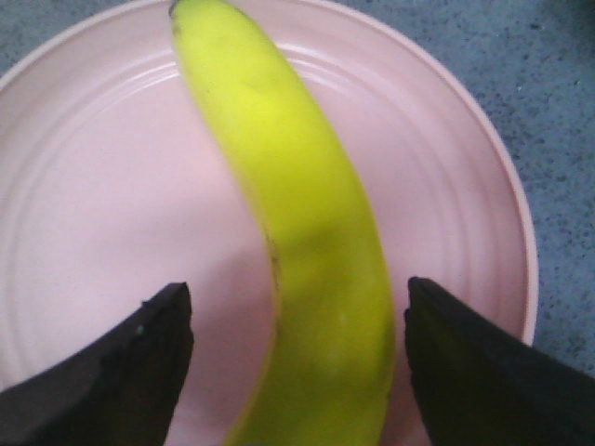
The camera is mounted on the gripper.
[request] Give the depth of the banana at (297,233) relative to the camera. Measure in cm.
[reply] 12.6 centimetres or so.
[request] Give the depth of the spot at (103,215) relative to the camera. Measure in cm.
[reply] 17.0 centimetres or so.
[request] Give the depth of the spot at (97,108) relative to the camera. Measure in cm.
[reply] 18.1 centimetres or so.
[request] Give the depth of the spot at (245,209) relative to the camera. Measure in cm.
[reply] 17.3 centimetres or so.
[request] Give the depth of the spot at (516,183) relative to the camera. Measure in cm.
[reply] 15.3 centimetres or so.
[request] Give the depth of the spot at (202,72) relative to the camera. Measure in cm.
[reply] 14.8 centimetres or so.
